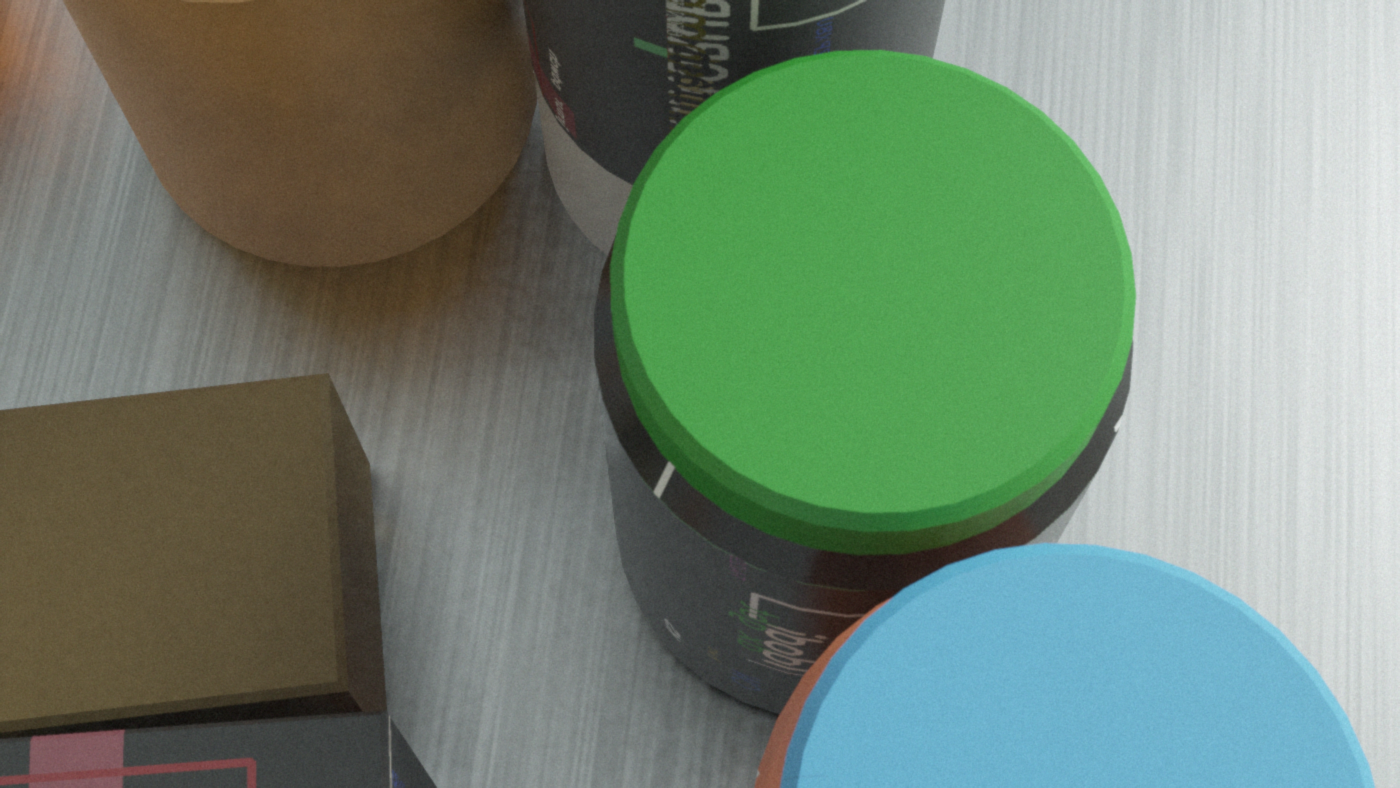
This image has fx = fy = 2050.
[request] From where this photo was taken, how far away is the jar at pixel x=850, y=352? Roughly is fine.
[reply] about 0.28 m
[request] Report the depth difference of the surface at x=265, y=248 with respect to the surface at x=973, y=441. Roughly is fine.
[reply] about 0.13 m
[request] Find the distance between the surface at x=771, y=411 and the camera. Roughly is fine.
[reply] about 0.28 m
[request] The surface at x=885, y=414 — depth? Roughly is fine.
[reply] about 0.28 m
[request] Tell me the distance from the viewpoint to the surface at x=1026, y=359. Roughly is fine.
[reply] about 0.28 m
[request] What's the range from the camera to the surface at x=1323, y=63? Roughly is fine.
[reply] about 0.43 m
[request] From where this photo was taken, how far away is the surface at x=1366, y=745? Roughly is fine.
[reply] about 0.38 m
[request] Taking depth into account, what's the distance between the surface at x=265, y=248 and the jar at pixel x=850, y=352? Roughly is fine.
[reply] about 0.17 m
